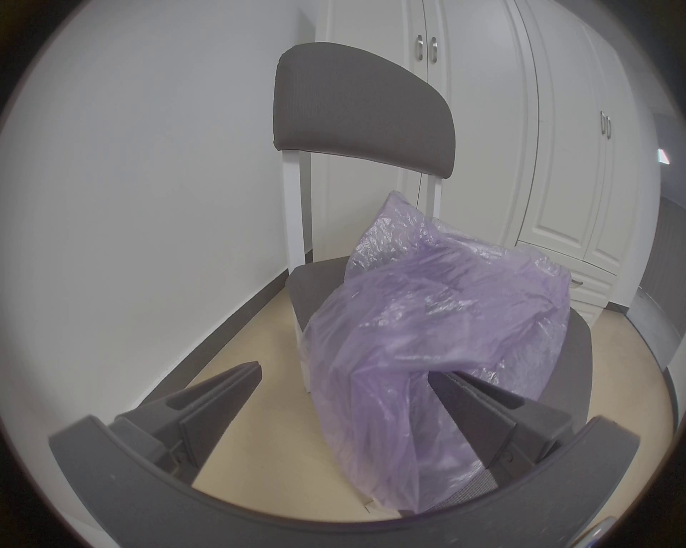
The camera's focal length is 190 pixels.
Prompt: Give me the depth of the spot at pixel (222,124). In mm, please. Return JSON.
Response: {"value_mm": 437}

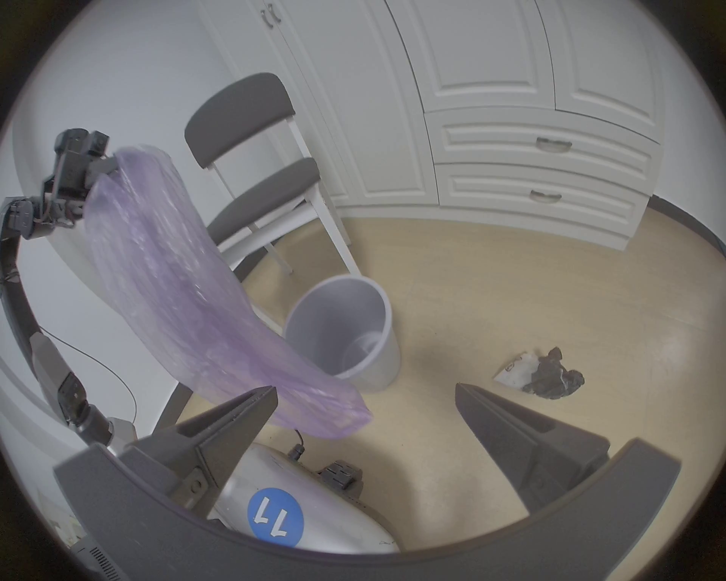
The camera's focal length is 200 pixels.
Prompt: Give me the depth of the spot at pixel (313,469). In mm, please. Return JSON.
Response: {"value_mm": 389}

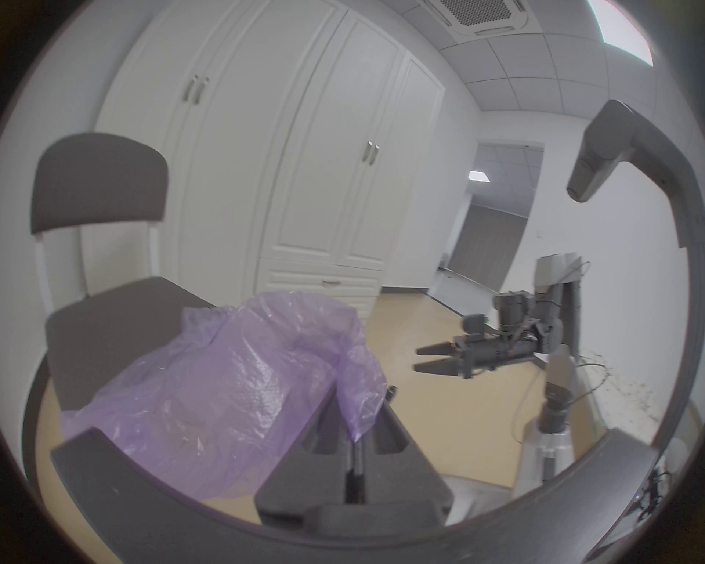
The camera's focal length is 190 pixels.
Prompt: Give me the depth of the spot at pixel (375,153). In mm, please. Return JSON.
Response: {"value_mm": 836}

